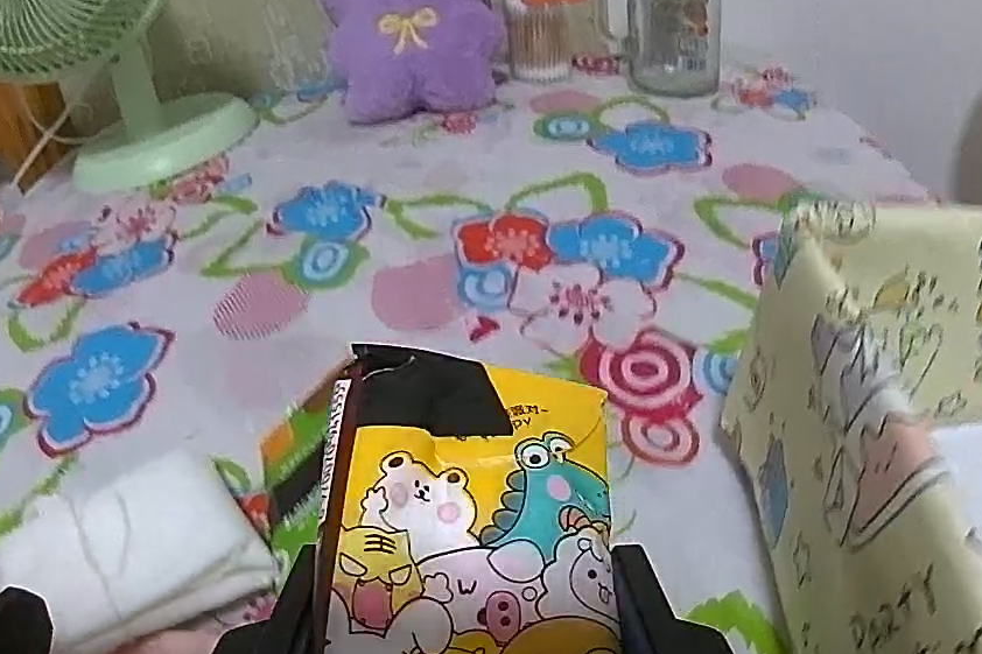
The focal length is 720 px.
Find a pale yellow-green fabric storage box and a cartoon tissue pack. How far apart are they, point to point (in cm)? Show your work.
Pale yellow-green fabric storage box: pixel (899, 318), depth ≈ 19.5 cm
Cartoon tissue pack: pixel (465, 624), depth ≈ 9.7 cm
Difference across the image ≈ 14.5 cm
Depth difference = 19.5 − 9.7 = 9.8 cm
Straight-line distance = √(difference across the image² + depth difference²) = √(14.5² + 9.8²) = 17.5 cm
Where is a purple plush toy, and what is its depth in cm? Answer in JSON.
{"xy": [414, 40], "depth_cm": 49.6}
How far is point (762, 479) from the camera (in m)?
0.212
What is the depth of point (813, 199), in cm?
38.3
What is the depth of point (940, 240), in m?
0.178
